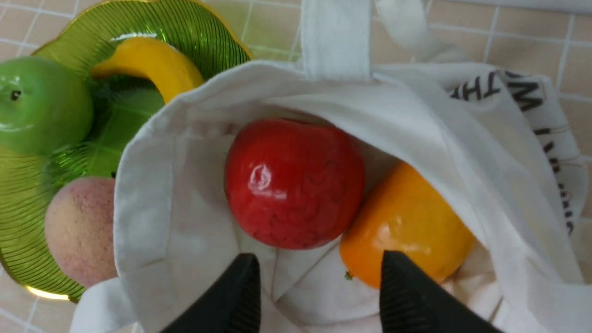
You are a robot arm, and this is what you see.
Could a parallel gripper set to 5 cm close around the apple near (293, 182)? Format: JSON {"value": false}
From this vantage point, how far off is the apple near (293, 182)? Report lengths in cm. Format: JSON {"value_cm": 19.5}
